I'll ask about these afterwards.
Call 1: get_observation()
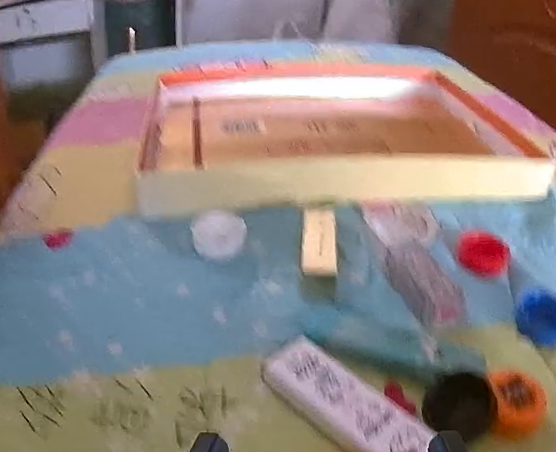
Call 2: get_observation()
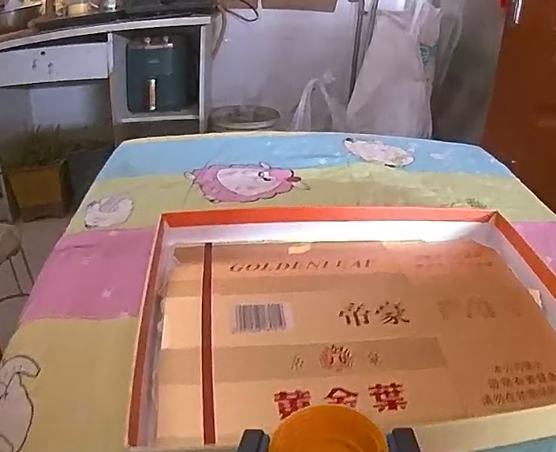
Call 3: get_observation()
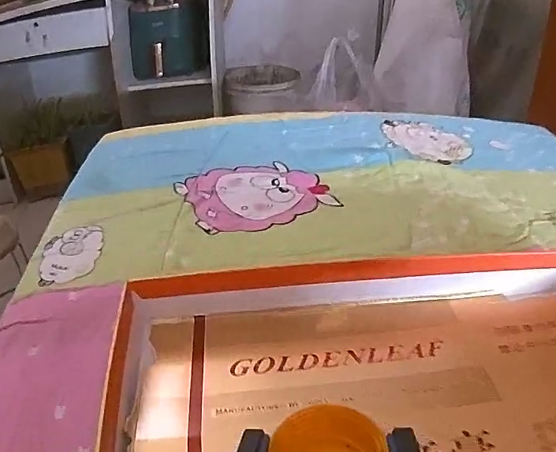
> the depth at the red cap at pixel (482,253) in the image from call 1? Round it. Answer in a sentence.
The z-distance from the camera to the red cap at pixel (482,253) in the image from call 1 is 27cm.
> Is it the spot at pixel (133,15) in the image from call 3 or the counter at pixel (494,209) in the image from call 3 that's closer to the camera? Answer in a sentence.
Out of the spot at pixel (133,15) in the image from call 3 and the counter at pixel (494,209) in the image from call 3, closest to the camera is the counter at pixel (494,209) in the image from call 3.
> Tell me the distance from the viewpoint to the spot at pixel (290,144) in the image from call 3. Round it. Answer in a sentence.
The spot at pixel (290,144) in the image from call 3 appears at a camera distance of 47cm.
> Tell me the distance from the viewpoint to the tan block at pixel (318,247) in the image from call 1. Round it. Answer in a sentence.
In camera coordinates, the tan block at pixel (318,247) in the image from call 1 has a depth of 25cm.
